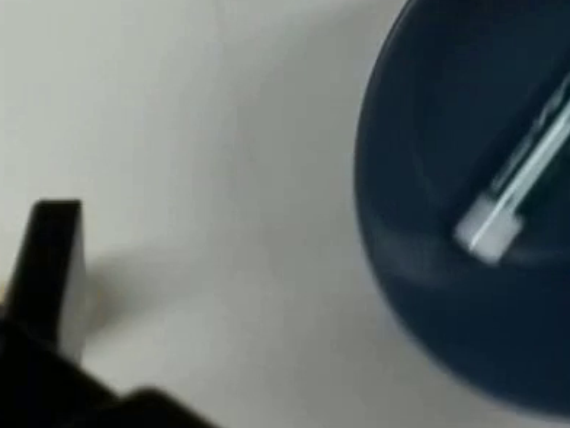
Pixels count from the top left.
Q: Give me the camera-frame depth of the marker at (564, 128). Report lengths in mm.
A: roughly 368 mm
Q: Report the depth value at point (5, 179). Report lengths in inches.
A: roughly 14.6 in
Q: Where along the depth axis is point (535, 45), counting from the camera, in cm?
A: roughly 37.4 cm
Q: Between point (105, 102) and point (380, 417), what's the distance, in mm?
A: roughly 162 mm
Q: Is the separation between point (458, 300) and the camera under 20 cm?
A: no
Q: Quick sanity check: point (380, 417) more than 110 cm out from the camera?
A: no
